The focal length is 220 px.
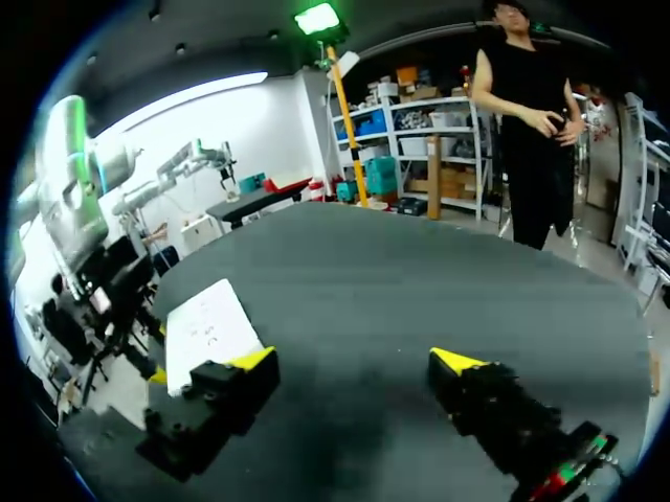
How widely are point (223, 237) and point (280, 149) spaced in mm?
2843

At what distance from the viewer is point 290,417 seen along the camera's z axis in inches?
7.14

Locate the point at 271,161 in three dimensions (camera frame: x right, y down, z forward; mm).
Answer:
(-1197, -1631, 2947)

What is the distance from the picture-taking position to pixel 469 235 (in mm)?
424

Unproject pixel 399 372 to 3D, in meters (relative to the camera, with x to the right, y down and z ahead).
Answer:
(0.053, 0.112, 0.209)

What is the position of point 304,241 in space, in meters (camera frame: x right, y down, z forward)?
(-0.117, -0.068, 0.556)

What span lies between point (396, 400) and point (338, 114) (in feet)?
13.031

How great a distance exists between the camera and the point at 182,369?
0.651 ft

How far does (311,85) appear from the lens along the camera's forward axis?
2.669 meters

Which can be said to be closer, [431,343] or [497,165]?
[431,343]

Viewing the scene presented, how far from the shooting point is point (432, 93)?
1679 millimetres

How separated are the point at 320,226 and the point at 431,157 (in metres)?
2.073

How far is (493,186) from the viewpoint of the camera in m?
2.144

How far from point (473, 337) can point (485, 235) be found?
0.285 metres

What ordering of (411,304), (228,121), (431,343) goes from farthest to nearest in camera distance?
(228,121), (411,304), (431,343)

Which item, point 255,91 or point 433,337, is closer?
point 433,337

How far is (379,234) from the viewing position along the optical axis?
0.502m

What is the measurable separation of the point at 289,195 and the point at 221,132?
2095mm

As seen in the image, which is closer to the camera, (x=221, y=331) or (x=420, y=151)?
(x=221, y=331)

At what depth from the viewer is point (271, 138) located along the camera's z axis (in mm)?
2812

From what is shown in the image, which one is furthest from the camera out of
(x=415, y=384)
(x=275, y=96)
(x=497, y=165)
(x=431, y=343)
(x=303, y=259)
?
(x=275, y=96)

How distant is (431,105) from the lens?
74.92 inches

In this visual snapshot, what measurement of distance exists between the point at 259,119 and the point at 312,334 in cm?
351.5
